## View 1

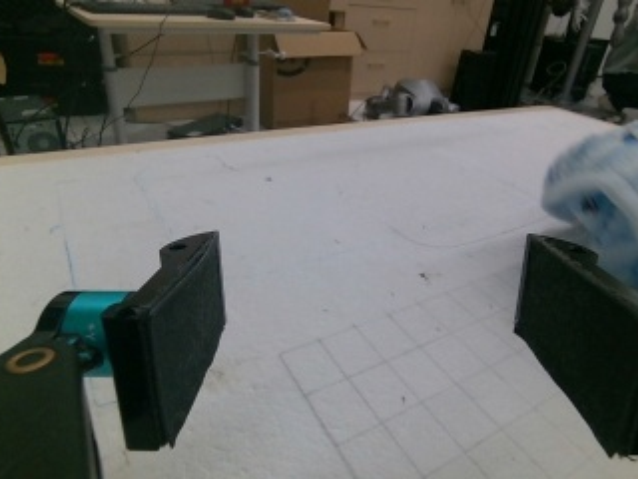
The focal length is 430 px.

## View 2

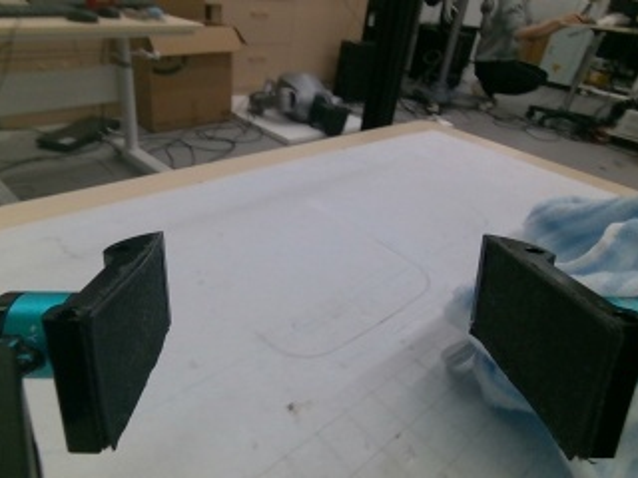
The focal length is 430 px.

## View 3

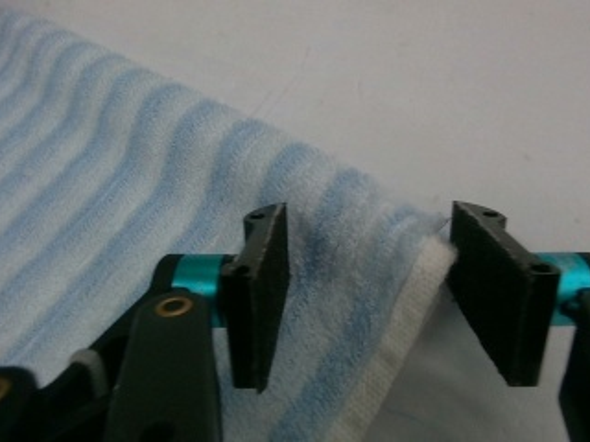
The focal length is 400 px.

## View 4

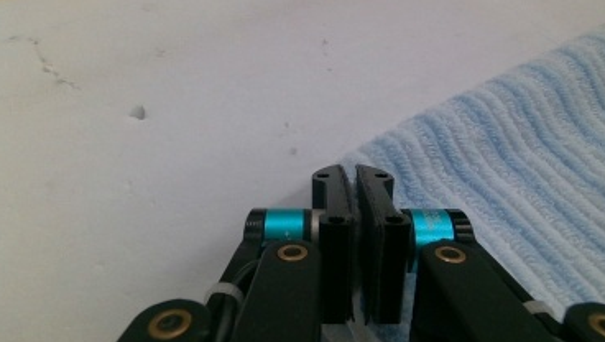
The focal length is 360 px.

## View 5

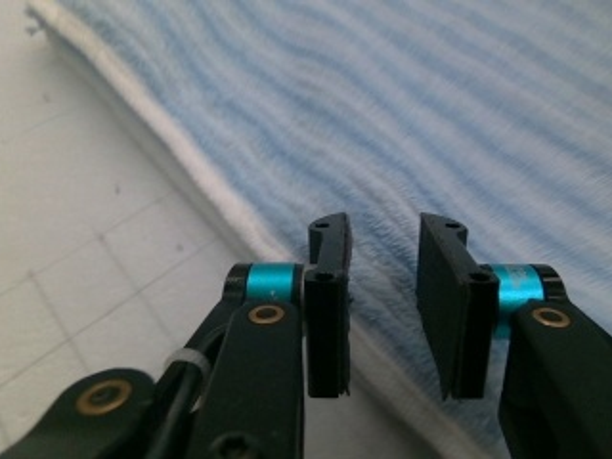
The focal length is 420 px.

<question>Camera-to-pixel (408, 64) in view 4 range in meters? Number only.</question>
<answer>0.162</answer>
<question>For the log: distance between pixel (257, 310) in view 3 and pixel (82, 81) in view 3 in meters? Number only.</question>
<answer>0.134</answer>
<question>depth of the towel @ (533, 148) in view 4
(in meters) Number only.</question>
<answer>0.122</answer>
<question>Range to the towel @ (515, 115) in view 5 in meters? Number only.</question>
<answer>0.155</answer>
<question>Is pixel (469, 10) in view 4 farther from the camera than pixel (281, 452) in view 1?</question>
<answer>Yes.</answer>
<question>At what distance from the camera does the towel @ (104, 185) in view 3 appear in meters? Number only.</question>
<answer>0.145</answer>
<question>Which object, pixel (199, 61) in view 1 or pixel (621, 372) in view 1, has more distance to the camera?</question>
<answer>pixel (199, 61) in view 1</answer>
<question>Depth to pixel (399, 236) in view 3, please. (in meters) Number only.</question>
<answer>0.082</answer>
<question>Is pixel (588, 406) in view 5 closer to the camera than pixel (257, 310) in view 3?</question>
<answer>Yes.</answer>
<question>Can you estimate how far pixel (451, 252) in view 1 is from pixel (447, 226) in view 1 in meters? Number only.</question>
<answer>0.034</answer>
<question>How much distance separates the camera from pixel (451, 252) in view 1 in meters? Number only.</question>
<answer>0.269</answer>
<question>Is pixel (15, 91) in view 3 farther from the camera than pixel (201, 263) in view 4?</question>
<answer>Yes.</answer>
